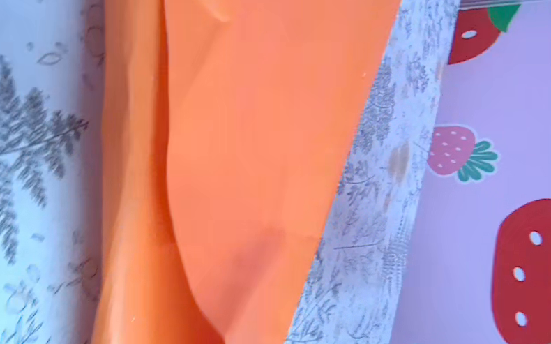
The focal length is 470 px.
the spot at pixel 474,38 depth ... 77 centimetres
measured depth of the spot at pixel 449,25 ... 68 centimetres
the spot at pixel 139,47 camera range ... 14 centimetres
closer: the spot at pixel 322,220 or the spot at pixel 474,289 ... The spot at pixel 322,220
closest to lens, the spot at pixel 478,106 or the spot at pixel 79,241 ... The spot at pixel 79,241
